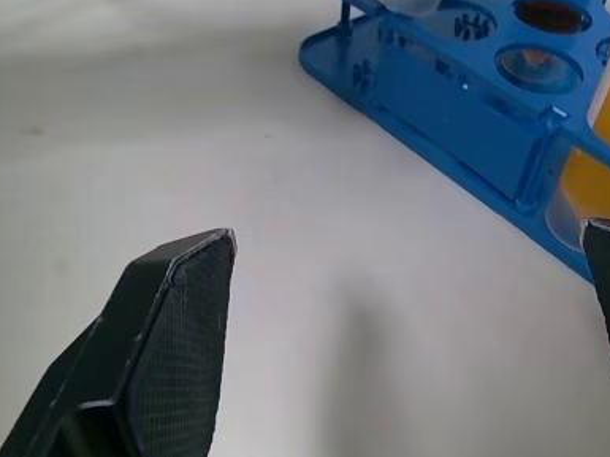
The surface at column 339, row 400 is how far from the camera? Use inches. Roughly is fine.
approximately 6 in
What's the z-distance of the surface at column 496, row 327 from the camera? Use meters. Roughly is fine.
approximately 0.17 m
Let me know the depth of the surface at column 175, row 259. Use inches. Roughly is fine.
approximately 3 in
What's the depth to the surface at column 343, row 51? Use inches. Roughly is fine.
approximately 10 in
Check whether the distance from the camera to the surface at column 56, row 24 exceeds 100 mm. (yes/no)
yes
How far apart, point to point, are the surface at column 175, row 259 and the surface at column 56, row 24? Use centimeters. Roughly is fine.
approximately 21 cm
